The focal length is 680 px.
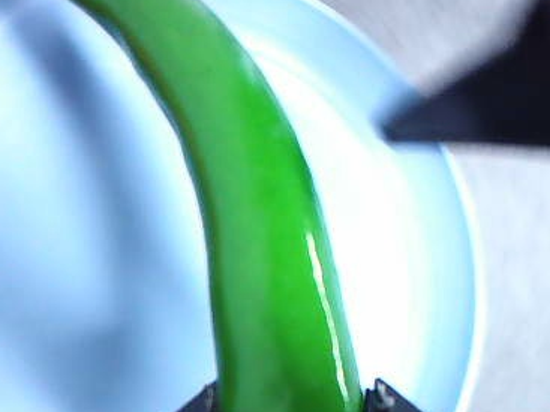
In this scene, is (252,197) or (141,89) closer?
(252,197)

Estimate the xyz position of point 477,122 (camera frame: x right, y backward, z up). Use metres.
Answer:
(0.069, -0.232, 0.028)

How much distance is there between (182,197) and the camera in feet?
0.850

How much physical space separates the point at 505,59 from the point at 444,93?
22 mm

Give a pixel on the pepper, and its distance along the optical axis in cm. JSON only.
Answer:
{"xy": [277, 352], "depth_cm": 10.6}

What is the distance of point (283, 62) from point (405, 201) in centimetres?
8.1

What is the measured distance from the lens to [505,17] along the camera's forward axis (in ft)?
1.548

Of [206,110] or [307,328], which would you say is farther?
[206,110]

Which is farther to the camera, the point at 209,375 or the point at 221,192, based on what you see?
the point at 209,375

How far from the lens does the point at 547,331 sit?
373 millimetres

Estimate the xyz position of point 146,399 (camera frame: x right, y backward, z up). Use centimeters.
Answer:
(-4.7, -24.3, -7.0)

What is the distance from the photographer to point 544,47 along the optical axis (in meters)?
0.218

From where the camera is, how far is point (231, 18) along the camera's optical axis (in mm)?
262

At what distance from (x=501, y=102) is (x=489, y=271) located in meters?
0.172

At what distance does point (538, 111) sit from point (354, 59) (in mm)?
81

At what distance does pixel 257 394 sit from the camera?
105 mm

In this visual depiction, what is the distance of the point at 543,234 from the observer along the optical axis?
1.319ft

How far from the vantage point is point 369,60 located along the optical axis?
279 millimetres
